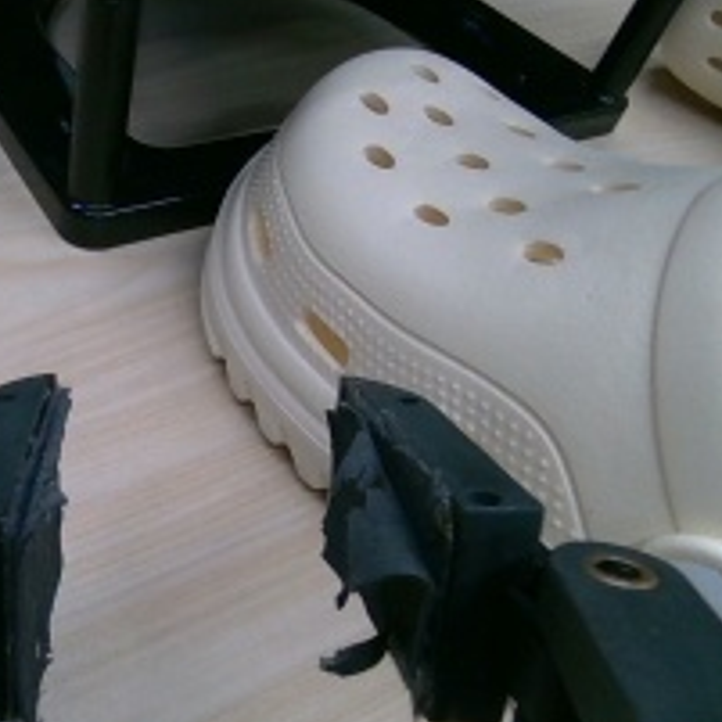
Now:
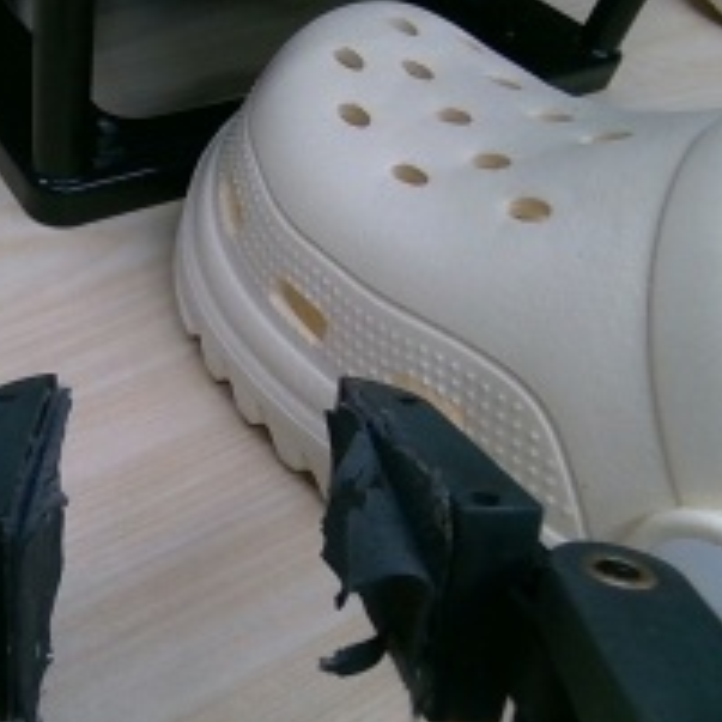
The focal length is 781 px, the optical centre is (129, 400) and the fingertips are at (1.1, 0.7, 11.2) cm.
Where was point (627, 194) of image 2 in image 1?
[634, 243]
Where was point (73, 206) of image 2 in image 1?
[105, 230]
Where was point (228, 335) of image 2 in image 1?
[251, 357]
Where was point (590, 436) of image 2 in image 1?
[596, 465]
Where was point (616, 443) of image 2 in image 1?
[620, 472]
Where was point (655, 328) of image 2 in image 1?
[658, 368]
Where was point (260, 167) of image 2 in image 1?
[289, 201]
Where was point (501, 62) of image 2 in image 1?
[516, 111]
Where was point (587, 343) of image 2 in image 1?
[595, 379]
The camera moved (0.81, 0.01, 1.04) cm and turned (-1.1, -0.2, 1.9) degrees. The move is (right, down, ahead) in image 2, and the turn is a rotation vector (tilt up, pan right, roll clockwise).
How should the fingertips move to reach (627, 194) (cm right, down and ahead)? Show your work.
In image 1: (634, 243)
Lens distortion: small
With the camera's turn undone = (634, 243) rotated by (1.1, 0.2, -1.9) degrees = (634, 210)
Parallax in y = 210 - 194 = 16 px
Pixels from centre = 210 - 400 = -190 px
Depth = (focal length * move down - pixels from centre * move ahead) / parallax = (781 * 0.01 - (-190) * 1.04) / 16 = (7.81 - (-197.6)) / 16 = 205.41 / 16 = 12.8 cm
Right of the camera = (x - centre x) * depth / focal length = (627 - 129) * 12.8 / 781 = 8.2 cm
Down from the camera = (y - centre y) * depth / focal length = (194 - 400) * 12.8 / 781 = -3.4 cm
From the fingertips = (right, down, depth) - fingertips = (8.2, -3.4, 12.8) - (1.1, 0.7, 11.2) = (7.1, -4.1, 1.6) cm
Between the fingers? no
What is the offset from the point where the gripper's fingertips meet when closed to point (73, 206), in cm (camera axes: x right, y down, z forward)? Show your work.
In image 1: (105, 230)
Lens distortion: small
With the camera's turn undone = (105, 230) rotated by (1.1, 0.2, -1.9) degrees = (102, 215)
Parallax in x = 102 - 73 = 29 px
Pixels from centre = 102 - 129 = -27 px
Depth = (focal length * move right - pixels from centre * move ahead) / parallax = (781 * 0.81 - (-27) * 1.04) / 29 = (632.61 - (-28.08)) / 29 = 660.69 / 29 = 22.8 cm
Right of the camera = (x - centre x) * depth / focal length = (73 - 129) * 22.8 / 781 = -1.6 cm
Down from the camera = (y - centre y) * depth / focal length = (206 - 400) * 22.8 / 781 = -5.7 cm
From the fingertips = (right, down, depth) - fingertips = (-1.6, -5.7, 22.8) - (1.1, 0.7, 11.2) = (-2.7, -6.4, 11.6) cm
Between the fingers? no
